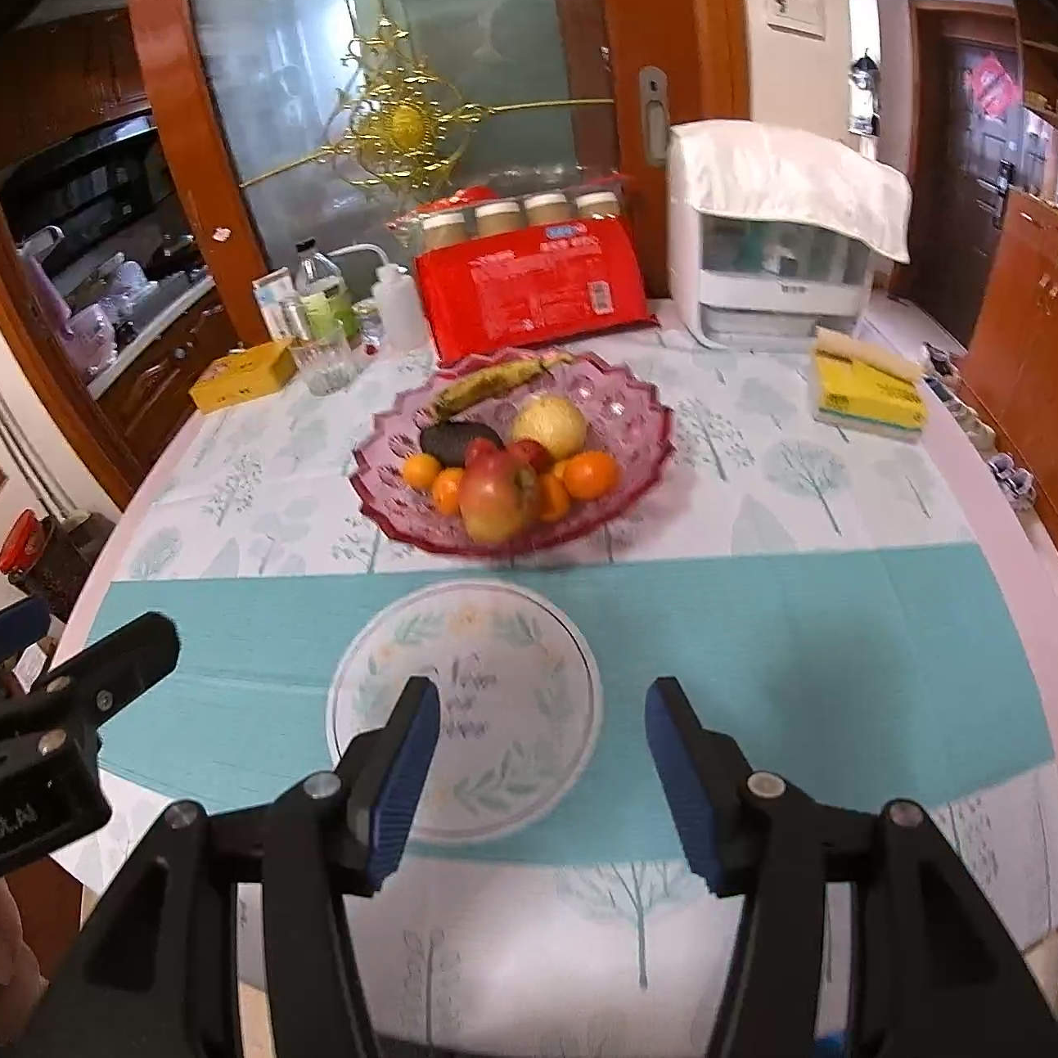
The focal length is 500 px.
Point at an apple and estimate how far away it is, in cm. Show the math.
Position in the image: (501, 487)
Edges: (459, 496), (541, 496)
Size in the image = 541 - 459 = 82 px
Real size ≈ 5.9 cm
Distance from the camera = focal length · real size / size in the image = 500 · 5.9 / 82 = 36.0 cm
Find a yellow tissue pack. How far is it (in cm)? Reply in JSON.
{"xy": [856, 394], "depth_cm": 43.2}
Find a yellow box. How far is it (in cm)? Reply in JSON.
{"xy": [255, 372], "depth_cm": 63.1}
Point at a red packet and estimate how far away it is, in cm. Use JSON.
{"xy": [556, 280], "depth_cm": 55.1}
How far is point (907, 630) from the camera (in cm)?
32.1
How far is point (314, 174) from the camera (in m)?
0.552
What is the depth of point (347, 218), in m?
0.625
